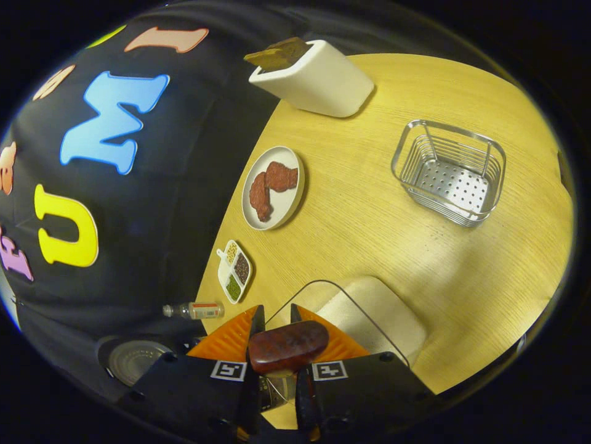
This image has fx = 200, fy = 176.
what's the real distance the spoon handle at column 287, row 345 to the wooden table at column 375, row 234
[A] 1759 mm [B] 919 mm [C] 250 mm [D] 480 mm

[C]

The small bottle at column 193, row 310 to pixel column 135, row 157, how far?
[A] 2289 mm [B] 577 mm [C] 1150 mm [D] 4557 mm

[B]

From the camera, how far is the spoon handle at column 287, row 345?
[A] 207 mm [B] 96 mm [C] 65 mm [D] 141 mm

[C]

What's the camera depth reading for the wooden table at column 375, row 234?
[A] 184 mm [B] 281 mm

[B]

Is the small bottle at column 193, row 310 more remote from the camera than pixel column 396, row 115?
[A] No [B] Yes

[B]

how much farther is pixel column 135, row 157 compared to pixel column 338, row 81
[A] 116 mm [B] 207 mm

[B]

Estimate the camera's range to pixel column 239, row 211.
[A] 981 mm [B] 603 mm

[B]

